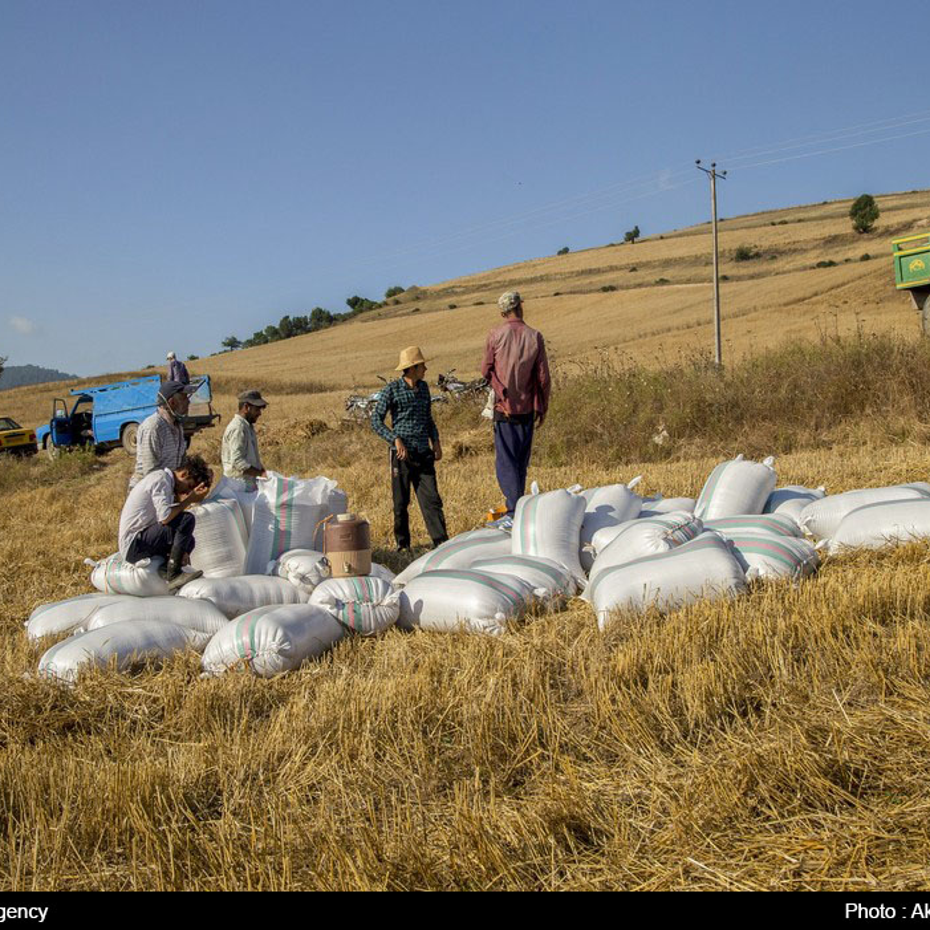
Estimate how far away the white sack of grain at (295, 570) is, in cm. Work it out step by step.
Endpoints: (282, 554), (325, 580)
Actual span ≈ 28.9 cm
Apparent span = sqrt((325 - 282)^2 + (580 - 554)^2) = 50 px
Focal length ≈ 890 px
Distance = focal length * actual span / apparent span = 890 * 28.9 / 50 = 514.4 cm
